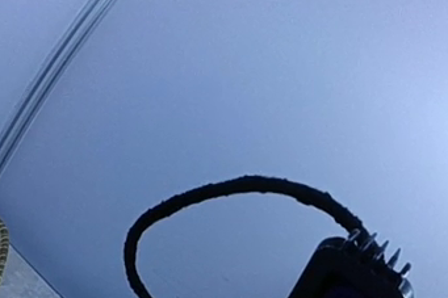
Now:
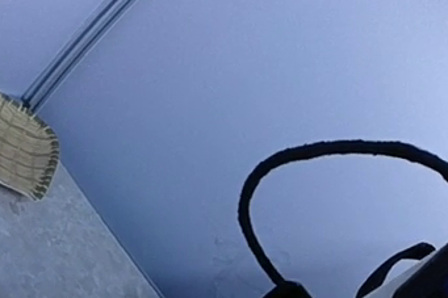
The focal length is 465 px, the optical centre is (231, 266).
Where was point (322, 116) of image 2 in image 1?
[256, 157]
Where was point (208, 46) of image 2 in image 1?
[135, 110]
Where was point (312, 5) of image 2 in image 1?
[227, 50]
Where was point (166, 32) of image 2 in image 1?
[93, 103]
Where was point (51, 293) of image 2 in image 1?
out of view
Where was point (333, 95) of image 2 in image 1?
[263, 134]
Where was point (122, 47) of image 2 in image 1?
[55, 126]
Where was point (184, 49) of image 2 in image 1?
[113, 117]
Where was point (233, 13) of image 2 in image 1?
[153, 73]
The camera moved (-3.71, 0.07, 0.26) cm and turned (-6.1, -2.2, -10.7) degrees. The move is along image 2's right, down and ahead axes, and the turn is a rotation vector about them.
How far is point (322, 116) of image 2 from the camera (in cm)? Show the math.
In image 1: (256, 157)
Lens distortion: too large to triangulate
Depth by eye ≈ 67.7 cm
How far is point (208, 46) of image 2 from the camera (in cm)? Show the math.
In image 1: (135, 110)
Lens distortion: too large to triangulate
Depth by eye ≈ 70.8 cm
